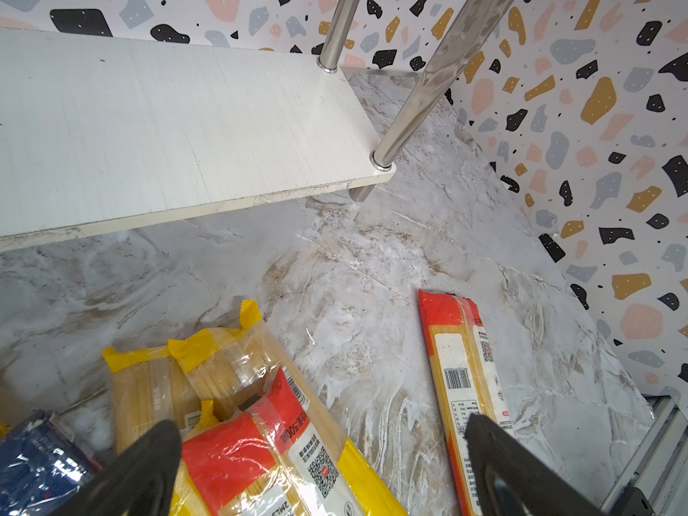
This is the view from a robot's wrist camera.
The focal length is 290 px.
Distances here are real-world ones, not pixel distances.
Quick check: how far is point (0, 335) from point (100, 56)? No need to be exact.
About 25 cm.
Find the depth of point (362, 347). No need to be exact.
About 32 cm.
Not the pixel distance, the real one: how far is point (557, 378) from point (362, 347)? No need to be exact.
About 31 cm.
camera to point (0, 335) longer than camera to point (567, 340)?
No.
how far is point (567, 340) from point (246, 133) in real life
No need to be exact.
About 54 cm.
